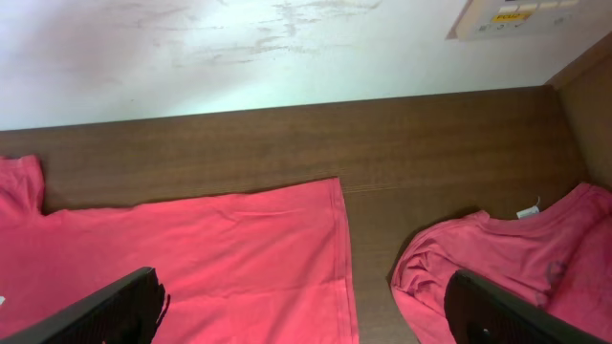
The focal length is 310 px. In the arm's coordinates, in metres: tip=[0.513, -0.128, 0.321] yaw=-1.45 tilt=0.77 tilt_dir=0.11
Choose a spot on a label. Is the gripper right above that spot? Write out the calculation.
Label: at (511, 17)
Spot straight below the gripper: (301, 282)
Offset right in the picture ≈ 0.222 m
Offset up in the picture ≈ 0.270 m
Picture right, in the arm's axes = (cos(yaw), sin(yaw)) = (cos(-1.45), sin(-1.45)) = (0.121, -0.993)
Picture up, in the arm's axes = (-sin(yaw), cos(yaw)) = (0.993, 0.121)
Move = offset right * picture right + offset up * picture up = 0.222 * (0.121, -0.993) + 0.270 * (0.993, 0.121) = (0.295, -0.188) m
Target = tip + move = (0.513, -0.128) + (0.295, -0.188) = (0.808, -0.316) m
Length of the move = sqrt(0.295^2 + (-0.188)^2) = 0.350 m
Lined up (within 0.02 m)? 0.350 >= 0.02, so no
